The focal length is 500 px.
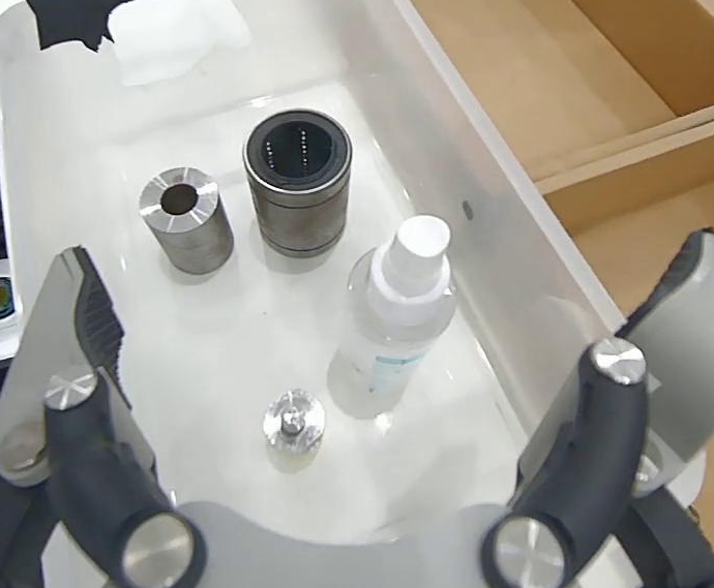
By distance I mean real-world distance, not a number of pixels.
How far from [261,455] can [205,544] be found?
19.6cm

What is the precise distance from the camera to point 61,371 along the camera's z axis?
0.296 ft

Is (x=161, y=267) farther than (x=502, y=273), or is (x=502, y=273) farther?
(x=161, y=267)

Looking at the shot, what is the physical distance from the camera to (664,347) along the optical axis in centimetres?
8.7

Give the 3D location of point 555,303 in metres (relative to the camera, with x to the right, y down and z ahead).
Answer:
(0.078, 0.004, 0.199)

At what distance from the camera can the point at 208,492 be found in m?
0.247

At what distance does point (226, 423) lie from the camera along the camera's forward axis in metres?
0.257

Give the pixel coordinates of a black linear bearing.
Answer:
[297,172]

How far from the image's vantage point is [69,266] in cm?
10.6

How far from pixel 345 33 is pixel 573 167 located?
0.168 m

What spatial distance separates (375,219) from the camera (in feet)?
0.973

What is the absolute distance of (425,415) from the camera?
0.262 m

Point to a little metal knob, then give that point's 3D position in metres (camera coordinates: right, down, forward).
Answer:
(293, 421), at (-0.030, 0.056, 0.234)

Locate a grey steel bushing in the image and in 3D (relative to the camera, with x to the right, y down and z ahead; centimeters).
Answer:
(186, 213), at (-8.4, -3.9, 23.6)

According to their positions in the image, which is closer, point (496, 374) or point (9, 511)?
point (9, 511)

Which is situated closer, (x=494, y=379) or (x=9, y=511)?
(x=9, y=511)

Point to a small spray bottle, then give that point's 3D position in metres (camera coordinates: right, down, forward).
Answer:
(398, 310), at (0.012, 0.005, 0.162)

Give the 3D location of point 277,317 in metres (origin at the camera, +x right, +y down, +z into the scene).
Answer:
(-0.045, 0.012, 0.275)

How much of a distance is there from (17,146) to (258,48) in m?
0.153

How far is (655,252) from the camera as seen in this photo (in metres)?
0.293

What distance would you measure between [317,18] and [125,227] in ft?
0.558
